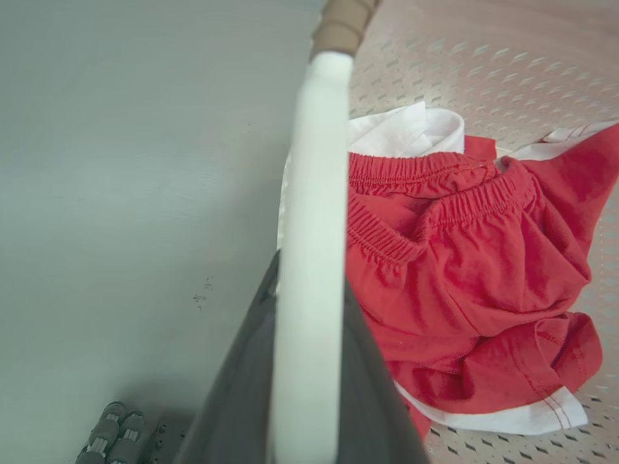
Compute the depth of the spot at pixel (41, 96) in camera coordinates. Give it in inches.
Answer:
11.1 in
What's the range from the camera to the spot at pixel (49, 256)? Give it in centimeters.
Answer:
29.2 cm
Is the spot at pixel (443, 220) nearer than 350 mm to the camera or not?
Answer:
Yes
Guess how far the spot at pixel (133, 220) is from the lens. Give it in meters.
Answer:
0.313 m
